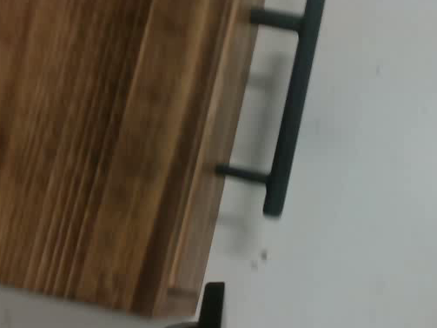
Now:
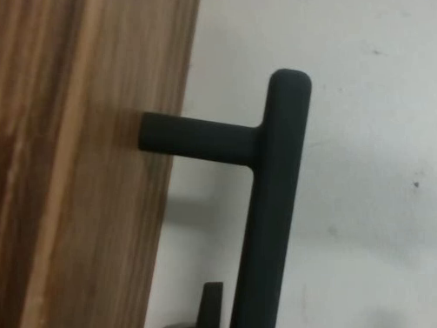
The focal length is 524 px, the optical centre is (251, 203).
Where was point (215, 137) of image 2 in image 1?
[284, 17]
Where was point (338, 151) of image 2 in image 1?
[340, 53]
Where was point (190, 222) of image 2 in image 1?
[260, 86]
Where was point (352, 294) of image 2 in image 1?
[344, 124]
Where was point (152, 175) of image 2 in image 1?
[248, 47]
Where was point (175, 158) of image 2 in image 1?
[253, 54]
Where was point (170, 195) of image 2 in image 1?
[250, 72]
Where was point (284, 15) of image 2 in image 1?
out of view
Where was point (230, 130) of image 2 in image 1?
[291, 15]
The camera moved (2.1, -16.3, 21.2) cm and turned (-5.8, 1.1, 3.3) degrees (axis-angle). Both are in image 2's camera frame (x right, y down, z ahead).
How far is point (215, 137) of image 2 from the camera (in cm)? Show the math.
Same point in image 1: (284, 17)
Lens distortion: small
Without the rotation = (284, 17) rotated by (5.8, -1.1, -3.3) degrees = (262, -46)
Parallax in y = -46 − 137 = -183 px
Pixels from centre = -46 − 203 = -249 px
Depth = (focal length × move down − pixels from centre × move ahead) / parallax = (524 × (-16.3) − (-249) × 21.2) / (-183) = (-8541.2 − (-5278.8)) / (-183) = -3262.4 / (-183) = 17.8 cm
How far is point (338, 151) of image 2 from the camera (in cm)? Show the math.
Same point in image 1: (340, 53)
Lens distortion: small
Without the rotation = (340, 53) rotated by (5.8, -1.1, -3.3) degrees = (322, -11)
Parallax in y = -11 − 151 = -162 px
Pixels from centre = -11 − 203 = -214 px
Depth = (focal length × move down − pixels from centre × move ahead) / parallax = (524 × (-16.3) − (-214) × 21.2) / (-162) = (-8541.2 − (-4536.8)) / (-162) = -4004.4 / (-162) = 24.7 cm
